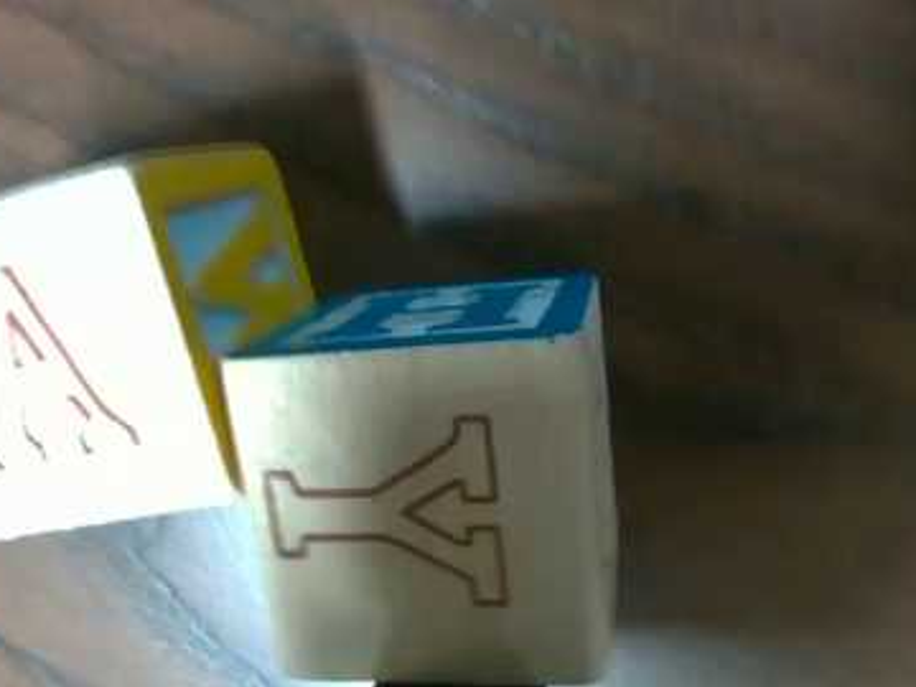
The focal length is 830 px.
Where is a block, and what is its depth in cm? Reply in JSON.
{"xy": [59, 298], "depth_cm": 6.9}
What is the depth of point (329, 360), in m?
0.069
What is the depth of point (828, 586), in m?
0.092
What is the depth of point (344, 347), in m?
0.070
